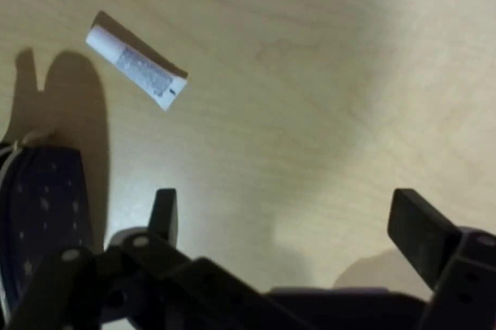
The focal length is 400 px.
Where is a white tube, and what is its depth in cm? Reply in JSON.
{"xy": [160, 83], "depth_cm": 26.8}
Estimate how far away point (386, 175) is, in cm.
31.1
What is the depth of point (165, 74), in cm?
26.8
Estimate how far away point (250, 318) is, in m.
0.078
